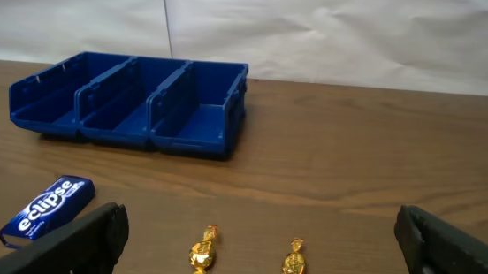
Break down the path from the hand to the dark blue mint box at 57,206 into its three gripper-frame parts. Roughly is fine. Tell me briefly.
Should be 205 mm left, 135 mm down and 129 mm forward.
How far to the left or right of where the gripper is pointing is the blue three-compartment tray at 123,100? Roughly is fine. Tell me briefly.
About 230 mm left, I think.
How far should the end effector advance along its axis to be level with the blue three-compartment tray at 123,100? Roughly is fine. Tell me briefly.
338 mm or so.
